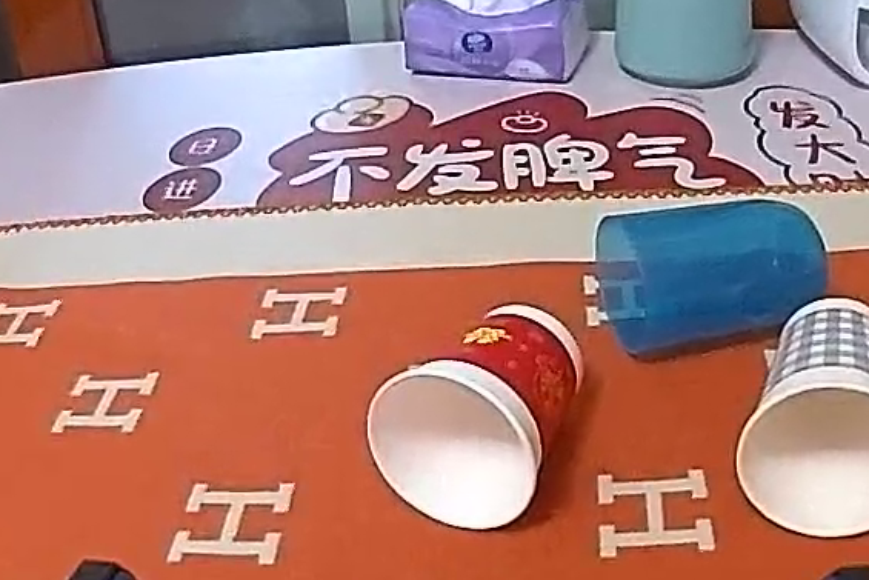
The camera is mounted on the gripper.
Prompt: If a spotlight sweeping sideways lit the blue plastic cup at <711, 273> first and then the red paper cup at <480, 416>, which way was it moving, left or right?
Response: Left.

Prompt: To push the blue plastic cup at <711, 273> closer to the red paper cup at <480, 416>, which way in the camera image should the gripper shove it, left or right?
Response: Left.

